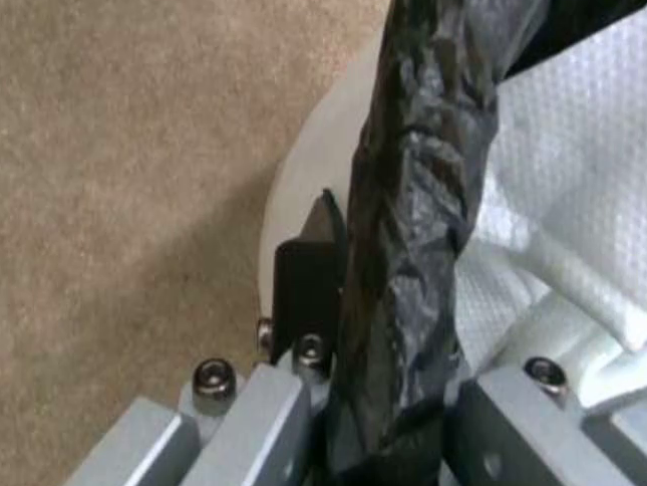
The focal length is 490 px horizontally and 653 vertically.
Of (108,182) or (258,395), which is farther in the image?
(108,182)

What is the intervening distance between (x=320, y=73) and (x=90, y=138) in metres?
0.192

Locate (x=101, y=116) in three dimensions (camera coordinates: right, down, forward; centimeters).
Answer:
(-16.2, -6.9, 34.6)

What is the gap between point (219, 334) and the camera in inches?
13.99

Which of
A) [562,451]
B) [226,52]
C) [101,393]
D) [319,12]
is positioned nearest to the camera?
[562,451]

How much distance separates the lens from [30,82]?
1.084 feet

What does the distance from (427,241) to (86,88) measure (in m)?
0.337

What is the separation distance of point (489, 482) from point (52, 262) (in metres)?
0.316

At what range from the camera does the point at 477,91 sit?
3.24 inches

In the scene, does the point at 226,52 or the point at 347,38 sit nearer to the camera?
the point at 226,52

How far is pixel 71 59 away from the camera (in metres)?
0.343

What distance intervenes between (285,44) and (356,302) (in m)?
0.360

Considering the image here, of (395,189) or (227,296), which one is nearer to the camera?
(395,189)

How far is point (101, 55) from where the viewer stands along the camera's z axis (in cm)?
35.2

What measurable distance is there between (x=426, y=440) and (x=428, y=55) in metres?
0.047

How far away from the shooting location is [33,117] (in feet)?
1.074

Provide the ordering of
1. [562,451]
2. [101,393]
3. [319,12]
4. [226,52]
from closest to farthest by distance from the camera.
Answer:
1. [562,451]
2. [101,393]
3. [226,52]
4. [319,12]

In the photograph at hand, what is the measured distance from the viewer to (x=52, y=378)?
1.017ft

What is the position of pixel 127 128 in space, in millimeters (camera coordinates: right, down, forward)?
(-145, -64, 352)

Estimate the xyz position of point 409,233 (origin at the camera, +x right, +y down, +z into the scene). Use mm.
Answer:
(13, -1, 78)

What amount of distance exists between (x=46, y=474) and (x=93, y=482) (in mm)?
284

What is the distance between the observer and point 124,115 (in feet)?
1.157

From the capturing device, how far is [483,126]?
0.084 meters
